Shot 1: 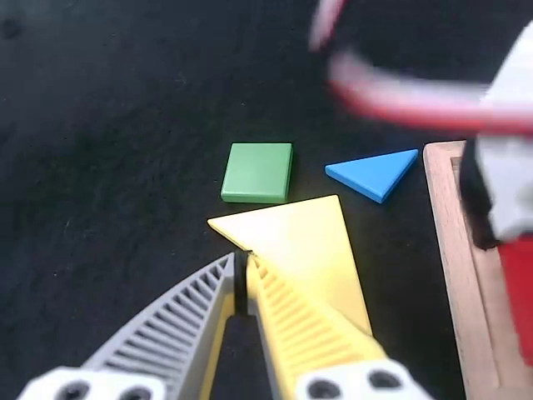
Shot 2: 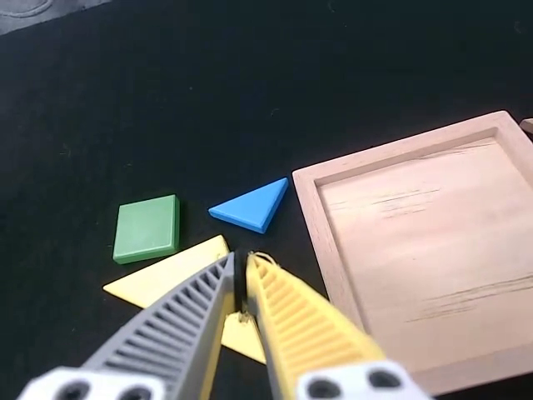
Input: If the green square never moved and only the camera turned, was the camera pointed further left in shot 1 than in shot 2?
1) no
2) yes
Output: 2
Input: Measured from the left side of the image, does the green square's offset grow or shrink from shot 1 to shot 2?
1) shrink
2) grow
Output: 1
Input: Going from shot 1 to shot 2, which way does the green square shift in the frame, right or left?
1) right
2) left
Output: 2
